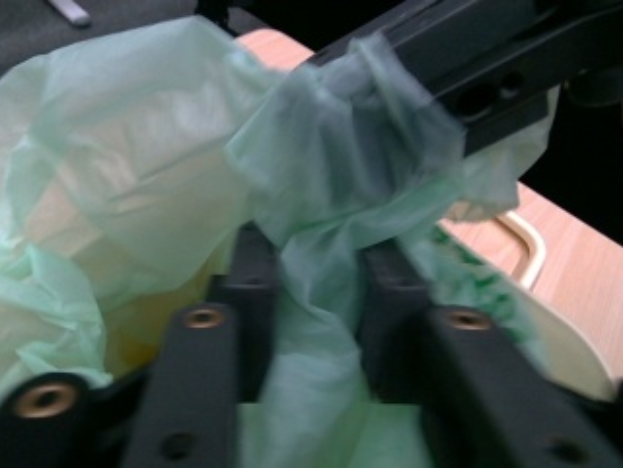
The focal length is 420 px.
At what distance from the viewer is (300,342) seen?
0.292ft

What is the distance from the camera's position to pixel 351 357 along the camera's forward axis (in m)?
0.09

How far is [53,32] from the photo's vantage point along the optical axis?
56.08 inches

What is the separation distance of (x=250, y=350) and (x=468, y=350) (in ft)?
0.13

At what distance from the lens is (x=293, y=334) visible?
0.291ft

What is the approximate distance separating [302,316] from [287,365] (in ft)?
0.03

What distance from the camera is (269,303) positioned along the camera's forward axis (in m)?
0.08

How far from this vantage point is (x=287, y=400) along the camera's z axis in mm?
84

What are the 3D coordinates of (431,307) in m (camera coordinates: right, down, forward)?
(0.022, 0.014, 0.081)

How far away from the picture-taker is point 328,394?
0.09m

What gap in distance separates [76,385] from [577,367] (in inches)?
14.33

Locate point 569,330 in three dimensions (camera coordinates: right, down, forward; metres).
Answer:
(0.202, 0.076, 0.350)

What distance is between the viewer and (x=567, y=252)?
1.332 feet

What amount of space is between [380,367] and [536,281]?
13.25 inches

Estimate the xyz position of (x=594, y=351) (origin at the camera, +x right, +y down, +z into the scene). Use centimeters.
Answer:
(21.6, 9.0, 34.2)

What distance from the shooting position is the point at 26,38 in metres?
1.37

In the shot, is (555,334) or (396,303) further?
(555,334)

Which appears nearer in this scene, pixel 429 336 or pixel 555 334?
pixel 429 336

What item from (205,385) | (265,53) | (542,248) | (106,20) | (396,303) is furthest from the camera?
(106,20)

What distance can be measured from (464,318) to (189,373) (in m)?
0.05

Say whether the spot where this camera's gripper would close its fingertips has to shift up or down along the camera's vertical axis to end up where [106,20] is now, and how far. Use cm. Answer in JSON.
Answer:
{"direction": "up", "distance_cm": 82.6}

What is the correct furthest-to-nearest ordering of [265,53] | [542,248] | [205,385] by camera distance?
[265,53], [542,248], [205,385]

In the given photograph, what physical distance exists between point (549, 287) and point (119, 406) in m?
0.39

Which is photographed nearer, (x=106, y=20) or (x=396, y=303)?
(x=396, y=303)

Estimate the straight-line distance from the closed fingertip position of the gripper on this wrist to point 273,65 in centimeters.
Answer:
41.4

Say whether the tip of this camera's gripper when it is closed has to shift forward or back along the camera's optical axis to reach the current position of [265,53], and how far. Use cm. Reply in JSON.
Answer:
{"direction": "forward", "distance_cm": 37.3}

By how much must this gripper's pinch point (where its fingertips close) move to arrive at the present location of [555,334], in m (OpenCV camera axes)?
(0.189, 0.070, 0.230)
